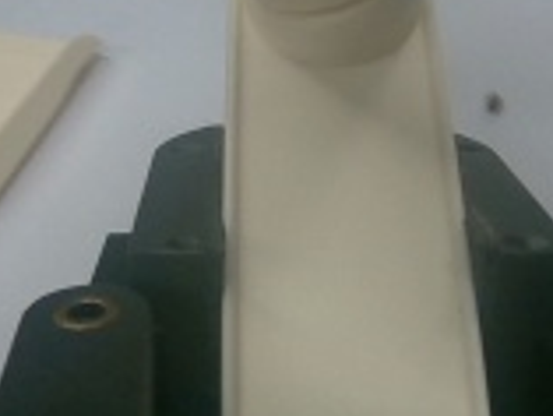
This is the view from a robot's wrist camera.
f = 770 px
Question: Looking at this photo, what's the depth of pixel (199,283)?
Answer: 80 mm

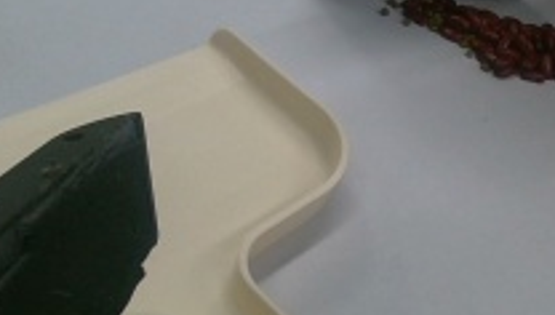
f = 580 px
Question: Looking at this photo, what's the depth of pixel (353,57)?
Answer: 294 mm

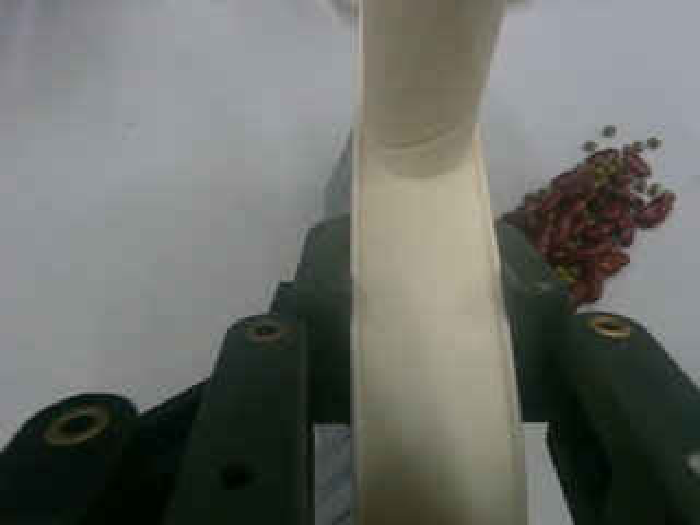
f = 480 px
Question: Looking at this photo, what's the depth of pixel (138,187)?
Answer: 210 mm

